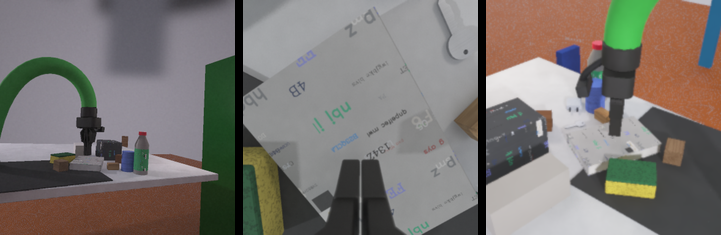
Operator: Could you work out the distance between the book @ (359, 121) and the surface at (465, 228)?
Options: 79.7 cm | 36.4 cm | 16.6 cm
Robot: 16.6 cm
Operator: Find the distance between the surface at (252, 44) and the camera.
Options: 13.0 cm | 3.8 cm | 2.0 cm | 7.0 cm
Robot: 13.0 cm
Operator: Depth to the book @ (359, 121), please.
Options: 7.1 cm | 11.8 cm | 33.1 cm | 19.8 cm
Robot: 11.8 cm
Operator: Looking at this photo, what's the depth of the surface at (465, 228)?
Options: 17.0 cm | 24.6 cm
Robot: 17.0 cm
